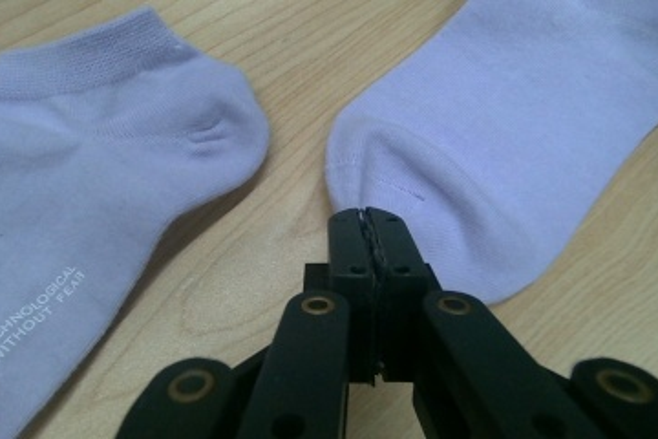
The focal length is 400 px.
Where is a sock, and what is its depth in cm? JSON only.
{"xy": [483, 143], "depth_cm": 12.6}
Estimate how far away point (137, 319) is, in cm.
11.3
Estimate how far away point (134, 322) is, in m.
0.112
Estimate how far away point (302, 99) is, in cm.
14.1
